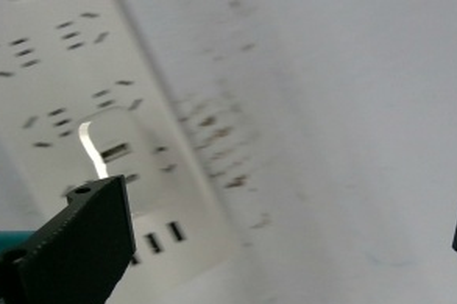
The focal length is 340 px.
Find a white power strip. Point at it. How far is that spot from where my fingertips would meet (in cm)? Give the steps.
Where the fingertips would meet: at (285, 206), depth ~ 11.2 cm
White power strip: at (53, 60), depth ~ 18.3 cm
Ahead = object depth - fingertip depth = 18.3 - 11.2 = 7.1 cm
Right of the fingertips ~ -12.0 cm
Down from the fingertips ~ -7.5 cm
Total distance = sqrt(ahead**2 + right**2 + down**2) = sqrt(7.1**2 + (-12.0)**2 + (-7.5)**2) = 15.8 cm
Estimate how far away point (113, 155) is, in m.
0.190
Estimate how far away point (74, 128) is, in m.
0.186
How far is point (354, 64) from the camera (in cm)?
25.7
